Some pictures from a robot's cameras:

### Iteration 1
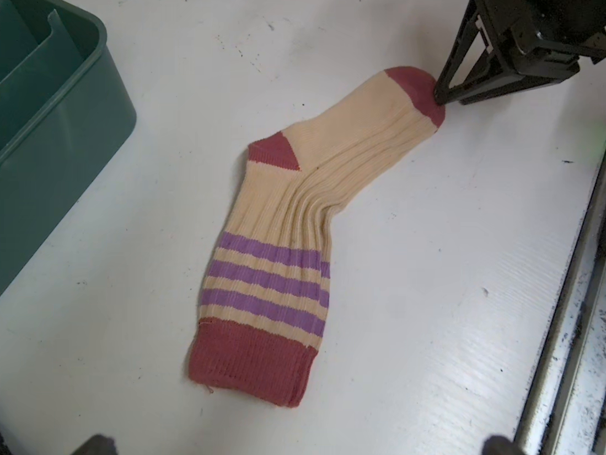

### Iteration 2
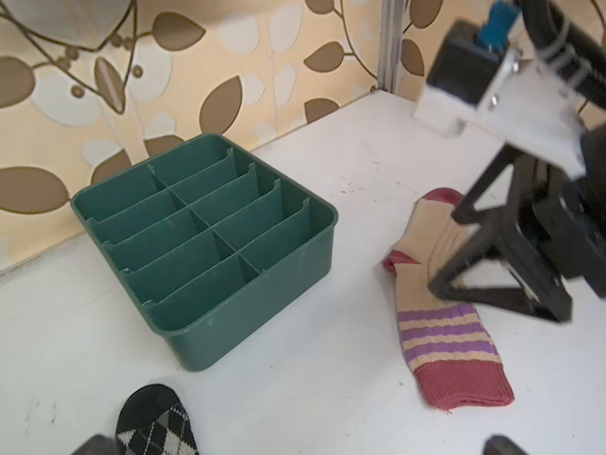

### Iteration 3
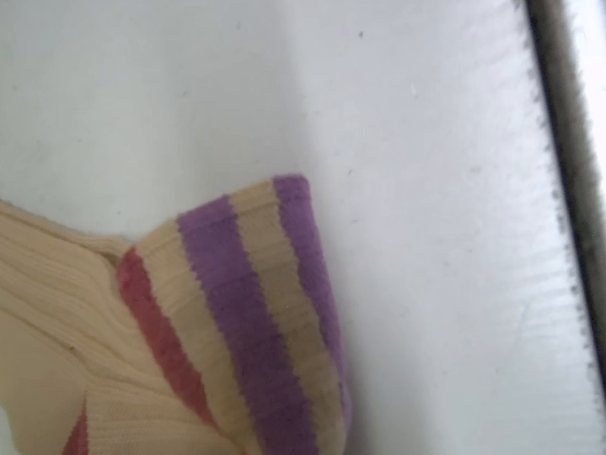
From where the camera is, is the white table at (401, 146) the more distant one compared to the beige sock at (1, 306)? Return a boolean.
false
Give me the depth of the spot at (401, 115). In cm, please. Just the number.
10.1
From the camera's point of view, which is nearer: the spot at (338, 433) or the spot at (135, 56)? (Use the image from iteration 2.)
spot at (338, 433)
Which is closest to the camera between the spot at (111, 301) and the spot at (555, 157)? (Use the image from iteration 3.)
spot at (555, 157)
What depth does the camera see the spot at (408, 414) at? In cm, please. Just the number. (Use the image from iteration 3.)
10.8
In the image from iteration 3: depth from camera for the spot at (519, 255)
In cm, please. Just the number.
9.6
